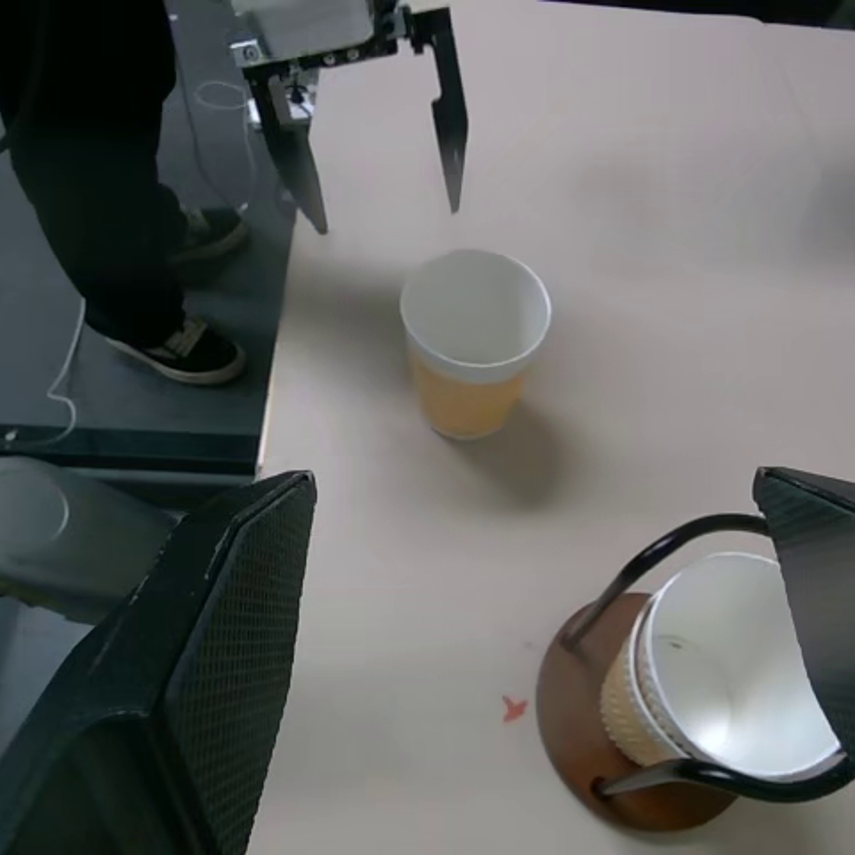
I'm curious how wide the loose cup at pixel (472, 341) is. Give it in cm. 6.4
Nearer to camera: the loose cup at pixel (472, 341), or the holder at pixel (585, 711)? holder
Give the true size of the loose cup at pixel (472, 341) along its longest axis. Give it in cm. 9.4
